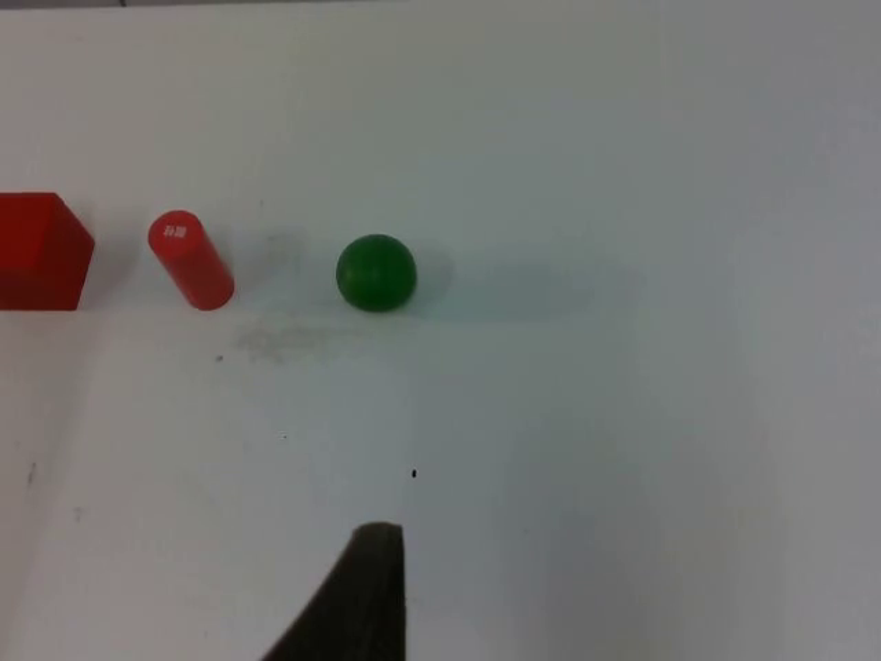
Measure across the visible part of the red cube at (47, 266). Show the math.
Physical span ≈ 6.6 cm
Edges: (47, 193), (47, 309)
Span in the image = 309 - 193 = 116 px
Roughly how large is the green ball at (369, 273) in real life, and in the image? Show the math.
Physical span ≈ 4.4 cm
Edges: (336, 273), (416, 273)
Span in the image = 416 - 336 = 80 px
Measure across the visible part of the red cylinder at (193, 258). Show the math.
Physical span ≈ 2.8 cm
Edges: (169, 274), (213, 247)
Span in the image = √((213 - 169)² + (274 - 247)²) = 52 px
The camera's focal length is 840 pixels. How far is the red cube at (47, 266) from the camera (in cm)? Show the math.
Depth = focal length · physical span / span in the image = 840 · 6.6 / 116 = 47.8 cm
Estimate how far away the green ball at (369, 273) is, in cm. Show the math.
Depth = focal length · physical span / span in the image = 840 · 4.4 / 80 = 46.2 cm
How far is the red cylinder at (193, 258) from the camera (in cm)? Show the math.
Depth = focal length · physical span / span in the image = 840 · 2.8 / 52 = 45.2 cm
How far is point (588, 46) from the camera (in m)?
0.57
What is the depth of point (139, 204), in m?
0.53
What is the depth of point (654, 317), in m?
0.47
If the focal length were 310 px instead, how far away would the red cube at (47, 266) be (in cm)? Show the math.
Depth = focal length · physical span / span in the image = 310 · 6.6 / 116 = 17.6 cm
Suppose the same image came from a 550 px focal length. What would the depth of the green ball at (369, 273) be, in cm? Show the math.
Depth = focal length · physical span / span in the image = 550 · 4.4 / 80 = 30.2 cm
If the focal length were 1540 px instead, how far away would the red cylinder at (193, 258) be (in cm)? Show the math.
Depth = focal length · physical span / span in the image = 1540 · 2.8 / 52 = 82.9 cm
